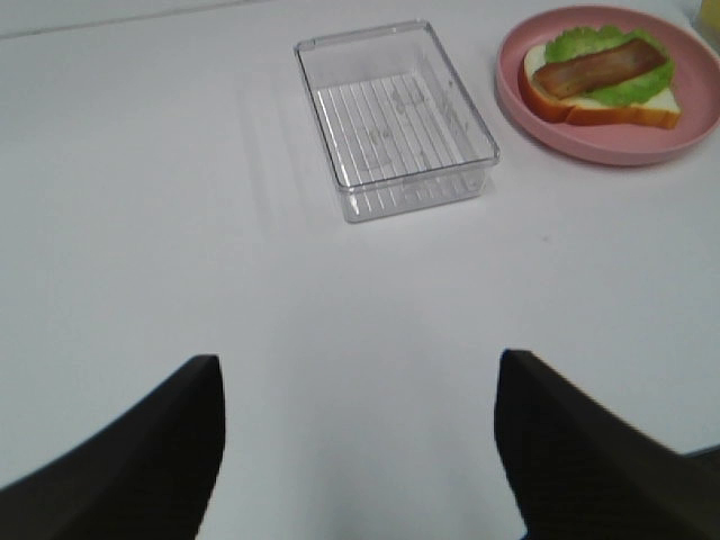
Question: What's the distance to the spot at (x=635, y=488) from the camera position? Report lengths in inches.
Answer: 2.7 inches.

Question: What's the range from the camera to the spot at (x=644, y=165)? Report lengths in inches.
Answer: 19.5 inches.

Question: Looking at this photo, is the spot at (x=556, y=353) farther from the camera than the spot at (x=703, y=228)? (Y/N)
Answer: N.

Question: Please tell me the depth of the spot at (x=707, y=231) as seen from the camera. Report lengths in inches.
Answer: 17.9 inches.

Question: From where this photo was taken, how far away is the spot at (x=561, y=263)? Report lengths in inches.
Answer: 17.2 inches.

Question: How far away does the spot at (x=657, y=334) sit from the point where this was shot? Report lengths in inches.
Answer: 15.8 inches.

